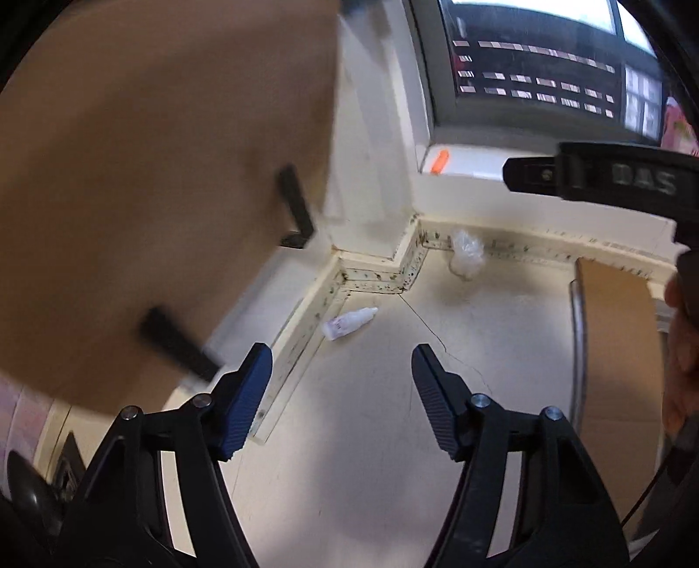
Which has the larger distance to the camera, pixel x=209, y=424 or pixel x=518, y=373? pixel x=518, y=373
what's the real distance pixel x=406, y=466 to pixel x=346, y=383 13.5 centimeters
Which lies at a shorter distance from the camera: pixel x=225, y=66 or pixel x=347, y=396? pixel x=225, y=66
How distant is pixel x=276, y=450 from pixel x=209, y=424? 29.3 centimeters
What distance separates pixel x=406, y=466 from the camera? 24.3 centimeters
